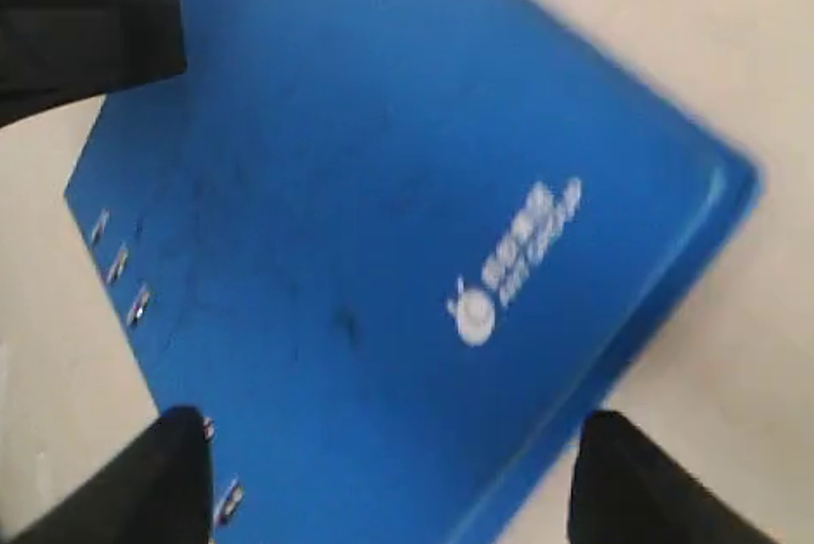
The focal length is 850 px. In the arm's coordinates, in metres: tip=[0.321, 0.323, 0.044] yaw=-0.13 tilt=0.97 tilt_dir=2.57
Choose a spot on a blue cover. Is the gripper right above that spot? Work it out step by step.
Blue cover: pixel (407, 218)
Spot straight below the gripper: (547, 439)
Error right in the picture ≈ -0.036 m
Error up in the picture ≈ 0.037 m
Picture right, in the arm's axes = (cos(yaw), sin(yaw)) = (cos(-0.13), sin(-0.13)) = (0.992, -0.130)
Picture up, in the arm's axes = (-sin(yaw), cos(yaw)) = (0.130, 0.992)
Move = error right · picture right + error up · picture up = -0.036 · (0.992, -0.130) + 0.037 · (0.130, 0.992) = (-0.031, 0.041) m
New position = tip + move = (0.321, 0.323) + (-0.031, 0.041) = (0.290, 0.364) m
Length of the move = √((-0.031)² + 0.041²) = 0.051 m
Lined up (within 0.02 m)? 0.051 ≥ 0.02, so no
